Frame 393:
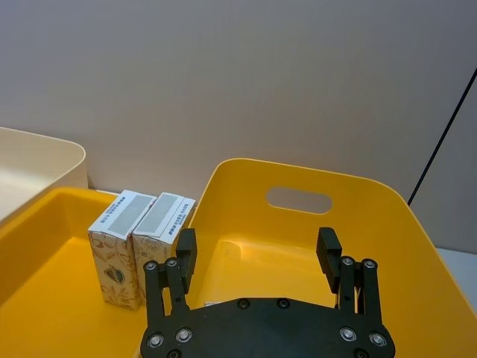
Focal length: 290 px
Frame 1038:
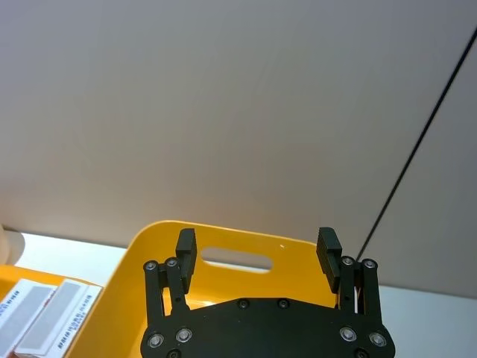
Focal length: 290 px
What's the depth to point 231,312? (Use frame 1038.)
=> 4.5 inches
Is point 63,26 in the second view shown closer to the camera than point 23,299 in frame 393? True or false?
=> True
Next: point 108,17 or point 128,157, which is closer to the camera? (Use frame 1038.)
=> Point 108,17
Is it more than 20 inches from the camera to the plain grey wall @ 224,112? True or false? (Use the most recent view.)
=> False
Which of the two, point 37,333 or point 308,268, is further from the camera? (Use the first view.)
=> Point 308,268
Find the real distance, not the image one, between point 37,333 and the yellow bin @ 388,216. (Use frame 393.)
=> 14.3 inches
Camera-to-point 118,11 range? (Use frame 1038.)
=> 9.2 inches
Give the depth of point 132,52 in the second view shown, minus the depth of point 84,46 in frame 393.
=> -3.8 inches
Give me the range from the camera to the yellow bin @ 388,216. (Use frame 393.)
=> 12.6 inches
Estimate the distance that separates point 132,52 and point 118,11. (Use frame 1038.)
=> 1.2 inches
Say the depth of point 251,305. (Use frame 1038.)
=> 4.7 inches
